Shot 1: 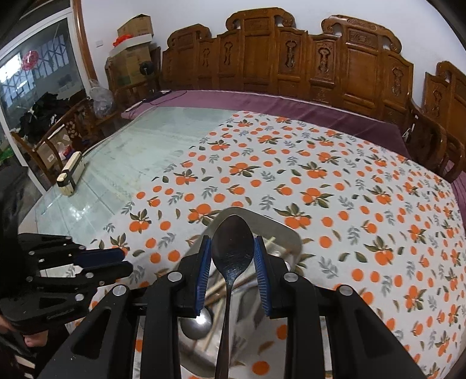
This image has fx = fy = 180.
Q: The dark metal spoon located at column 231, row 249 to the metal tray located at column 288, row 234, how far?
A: ~137 millimeters
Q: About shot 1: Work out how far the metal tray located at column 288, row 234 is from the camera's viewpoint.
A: ~227 millimeters
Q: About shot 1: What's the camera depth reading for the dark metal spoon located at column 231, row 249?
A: ~113 millimeters
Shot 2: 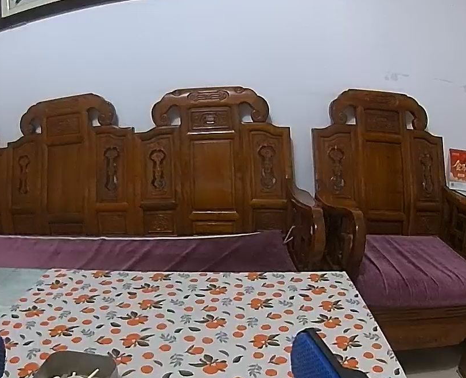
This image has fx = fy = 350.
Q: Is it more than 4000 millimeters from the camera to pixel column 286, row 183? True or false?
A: false
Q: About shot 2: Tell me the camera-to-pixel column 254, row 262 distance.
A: ~1232 millimeters
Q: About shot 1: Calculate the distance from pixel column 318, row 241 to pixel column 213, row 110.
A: ~614 millimeters
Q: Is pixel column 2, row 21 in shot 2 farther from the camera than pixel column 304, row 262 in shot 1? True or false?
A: true
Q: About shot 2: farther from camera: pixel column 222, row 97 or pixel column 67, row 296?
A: pixel column 222, row 97
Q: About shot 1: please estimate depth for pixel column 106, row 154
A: ~573 millimeters
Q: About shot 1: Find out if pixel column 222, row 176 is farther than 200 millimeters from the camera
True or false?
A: true
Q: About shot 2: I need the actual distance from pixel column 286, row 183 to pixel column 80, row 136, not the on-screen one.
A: ~984 millimeters
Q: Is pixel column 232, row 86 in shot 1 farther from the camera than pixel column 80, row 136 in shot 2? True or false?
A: false
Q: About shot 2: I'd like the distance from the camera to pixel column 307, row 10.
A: ~1514 millimeters
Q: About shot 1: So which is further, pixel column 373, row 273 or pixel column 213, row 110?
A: pixel column 213, row 110
